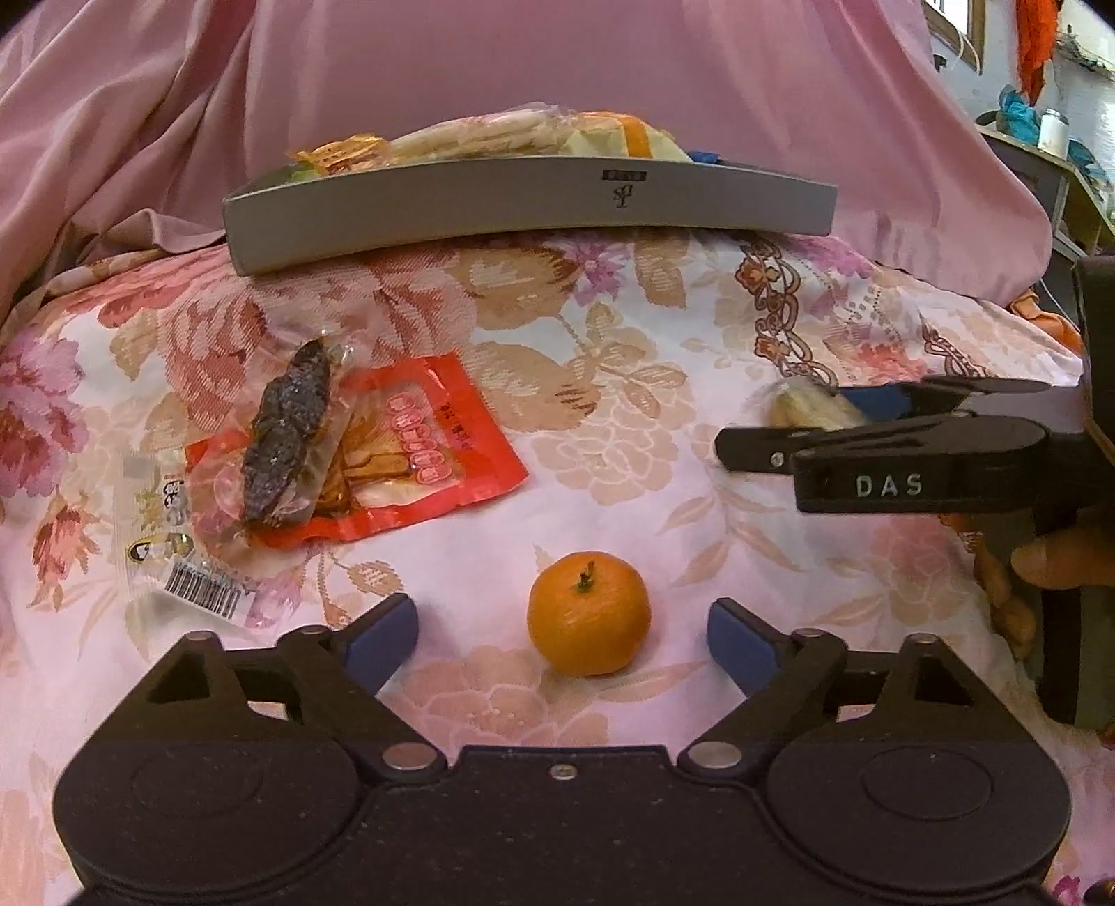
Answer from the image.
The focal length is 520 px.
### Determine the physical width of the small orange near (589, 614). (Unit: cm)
I'd estimate 3 cm.

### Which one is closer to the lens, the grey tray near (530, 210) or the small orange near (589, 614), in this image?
Closer: the small orange

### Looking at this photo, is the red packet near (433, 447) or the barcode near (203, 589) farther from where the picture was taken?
The red packet is the farther one.

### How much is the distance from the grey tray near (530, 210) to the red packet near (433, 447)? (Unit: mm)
The distance is about 114 mm.

